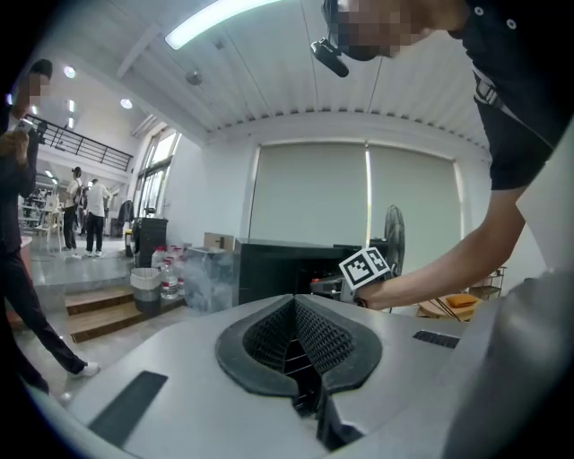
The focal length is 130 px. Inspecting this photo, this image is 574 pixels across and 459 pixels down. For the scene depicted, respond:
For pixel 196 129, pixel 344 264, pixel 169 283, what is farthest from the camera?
pixel 196 129

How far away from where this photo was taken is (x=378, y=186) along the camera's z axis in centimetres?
169.5

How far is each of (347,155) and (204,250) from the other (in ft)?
7.79

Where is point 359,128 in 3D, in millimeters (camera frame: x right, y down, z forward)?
(1025, -1458, 1584)

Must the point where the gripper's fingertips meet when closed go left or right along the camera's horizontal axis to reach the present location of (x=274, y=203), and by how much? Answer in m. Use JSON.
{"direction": "left", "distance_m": 0.221}

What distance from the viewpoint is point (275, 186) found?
2034 mm

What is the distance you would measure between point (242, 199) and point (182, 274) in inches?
54.29

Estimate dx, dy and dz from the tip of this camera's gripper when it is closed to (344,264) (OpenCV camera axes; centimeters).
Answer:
(11.7, 2.9, 17.4)

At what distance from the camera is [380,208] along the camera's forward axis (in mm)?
1677

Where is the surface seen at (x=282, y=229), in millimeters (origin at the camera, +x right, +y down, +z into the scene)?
(-88, 26, 1973)

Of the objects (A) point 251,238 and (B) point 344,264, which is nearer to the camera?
(B) point 344,264

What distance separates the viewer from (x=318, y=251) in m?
0.38

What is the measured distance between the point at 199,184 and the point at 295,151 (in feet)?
5.86

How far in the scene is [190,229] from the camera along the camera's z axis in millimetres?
2107

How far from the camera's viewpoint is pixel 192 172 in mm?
2218

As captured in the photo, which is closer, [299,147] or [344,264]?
[344,264]

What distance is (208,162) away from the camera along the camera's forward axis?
2.13 metres

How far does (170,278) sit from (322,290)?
199.5 cm

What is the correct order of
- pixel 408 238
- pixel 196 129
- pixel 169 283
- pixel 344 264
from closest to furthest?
pixel 344 264, pixel 169 283, pixel 408 238, pixel 196 129

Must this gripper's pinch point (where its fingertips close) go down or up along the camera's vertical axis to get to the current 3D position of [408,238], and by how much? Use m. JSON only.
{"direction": "down", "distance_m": 0.087}

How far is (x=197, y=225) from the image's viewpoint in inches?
81.54

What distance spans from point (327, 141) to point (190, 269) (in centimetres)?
263.8

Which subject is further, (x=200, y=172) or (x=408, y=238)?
(x=200, y=172)

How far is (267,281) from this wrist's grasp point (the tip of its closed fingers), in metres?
0.24

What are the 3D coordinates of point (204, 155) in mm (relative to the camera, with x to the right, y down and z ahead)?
(-1639, -1406, 2180)

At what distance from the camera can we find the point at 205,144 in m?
2.14

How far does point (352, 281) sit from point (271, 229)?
1800 millimetres
